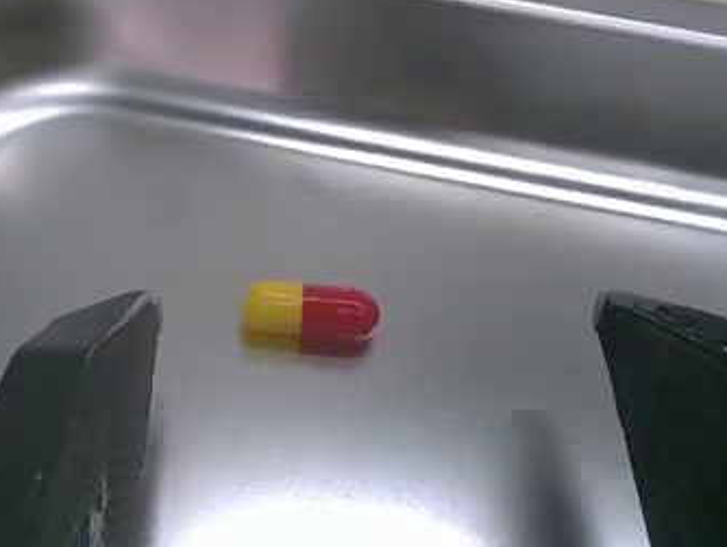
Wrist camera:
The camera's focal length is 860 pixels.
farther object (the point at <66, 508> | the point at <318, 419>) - The point at <318, 419>
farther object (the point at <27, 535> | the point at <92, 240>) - The point at <92, 240>
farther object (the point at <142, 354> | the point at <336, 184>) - The point at <336, 184>
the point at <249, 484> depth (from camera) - 4.2 inches
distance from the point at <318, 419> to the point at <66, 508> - 1.9 inches
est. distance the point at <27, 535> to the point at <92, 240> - 2.9 inches
